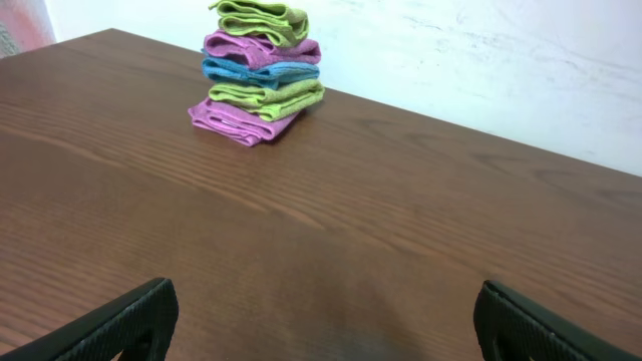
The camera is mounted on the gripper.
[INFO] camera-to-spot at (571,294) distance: 32.6 cm
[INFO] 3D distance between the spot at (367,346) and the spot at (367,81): 47.7 cm
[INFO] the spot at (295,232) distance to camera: 32.1 cm
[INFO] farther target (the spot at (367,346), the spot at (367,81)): the spot at (367,81)
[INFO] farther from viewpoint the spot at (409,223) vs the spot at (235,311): the spot at (409,223)
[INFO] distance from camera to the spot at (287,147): 43.2 cm
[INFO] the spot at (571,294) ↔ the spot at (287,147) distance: 35.4 cm
